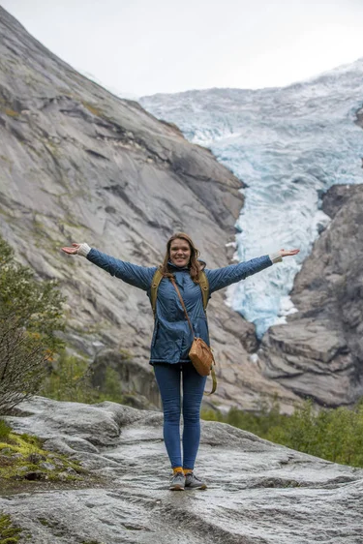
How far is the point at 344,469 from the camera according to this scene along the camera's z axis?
9648 mm

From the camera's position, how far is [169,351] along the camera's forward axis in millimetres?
7075

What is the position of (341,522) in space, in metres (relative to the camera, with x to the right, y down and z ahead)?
(1.41, 2.22, 5.54)

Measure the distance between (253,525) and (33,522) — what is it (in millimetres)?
1922

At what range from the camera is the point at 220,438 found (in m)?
12.6

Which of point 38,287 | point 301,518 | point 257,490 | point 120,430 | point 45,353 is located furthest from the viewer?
point 38,287

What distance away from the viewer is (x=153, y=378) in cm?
4525

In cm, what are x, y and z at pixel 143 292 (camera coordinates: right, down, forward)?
(-411, 227, 6826)

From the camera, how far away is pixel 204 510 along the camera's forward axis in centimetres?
565

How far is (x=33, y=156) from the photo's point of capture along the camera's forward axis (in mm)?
73131

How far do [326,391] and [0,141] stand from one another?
45.7 meters

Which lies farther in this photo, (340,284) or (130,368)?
(340,284)

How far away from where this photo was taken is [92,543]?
4677mm

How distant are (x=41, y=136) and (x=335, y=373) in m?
45.2

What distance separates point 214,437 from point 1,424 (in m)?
5.29

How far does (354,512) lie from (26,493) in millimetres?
3091

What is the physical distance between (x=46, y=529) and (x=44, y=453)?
364 cm

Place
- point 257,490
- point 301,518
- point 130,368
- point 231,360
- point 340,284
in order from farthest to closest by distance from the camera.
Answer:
point 340,284 → point 231,360 → point 130,368 → point 257,490 → point 301,518

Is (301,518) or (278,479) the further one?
(278,479)

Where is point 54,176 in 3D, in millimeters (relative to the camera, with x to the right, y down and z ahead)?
(-14946, -11236, 73986)

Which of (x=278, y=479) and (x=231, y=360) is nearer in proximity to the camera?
(x=278, y=479)

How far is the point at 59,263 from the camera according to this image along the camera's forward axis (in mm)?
60331

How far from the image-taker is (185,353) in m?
7.05
